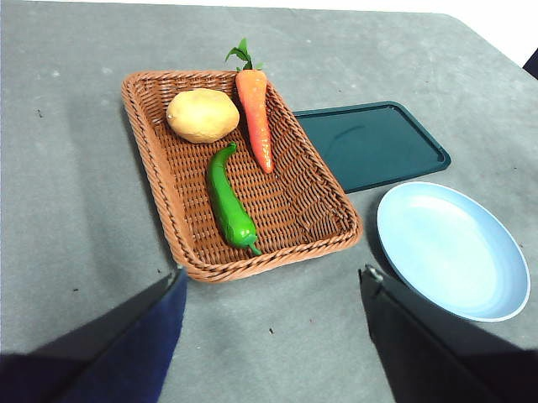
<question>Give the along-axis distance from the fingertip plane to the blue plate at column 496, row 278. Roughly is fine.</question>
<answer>Approximately 29 cm</answer>
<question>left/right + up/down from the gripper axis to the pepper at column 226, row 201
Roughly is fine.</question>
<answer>Left by 5 cm, then down by 7 cm</answer>
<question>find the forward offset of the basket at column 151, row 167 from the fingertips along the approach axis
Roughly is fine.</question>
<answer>Approximately 25 cm</answer>
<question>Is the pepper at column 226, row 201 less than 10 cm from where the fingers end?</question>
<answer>Nope</answer>
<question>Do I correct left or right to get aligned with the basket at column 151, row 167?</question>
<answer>Left</answer>
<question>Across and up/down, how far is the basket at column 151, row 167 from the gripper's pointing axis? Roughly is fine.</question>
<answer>Left by 12 cm, then down by 3 cm</answer>
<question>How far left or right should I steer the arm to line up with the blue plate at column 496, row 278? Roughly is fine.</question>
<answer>Right by 27 cm</answer>
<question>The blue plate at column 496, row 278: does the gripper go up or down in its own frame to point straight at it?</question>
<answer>Down</answer>
